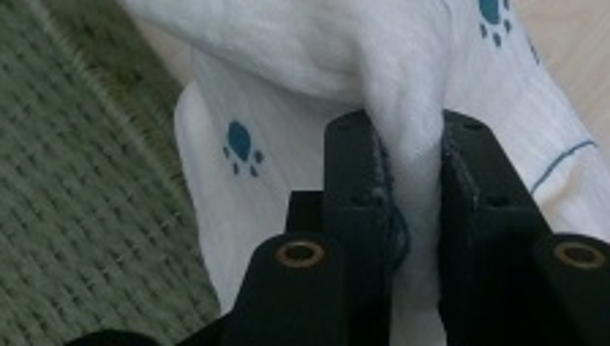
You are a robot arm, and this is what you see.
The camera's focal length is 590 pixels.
> I need to know: is point <178, 189> nearer the camera than point <107, 254> is? True or false?
true
> What's farther from the viewpoint: point <50, 110> or point <366, 17>? Tell me briefly.
My answer is point <50, 110>.
> Point <61, 61> is further than point <409, 336> by how much? Tell me briefly.
Estimated 23.9 cm.
> Report the depth value at point <412, 99>. Tell me briefly.
It's 8.2 cm away.
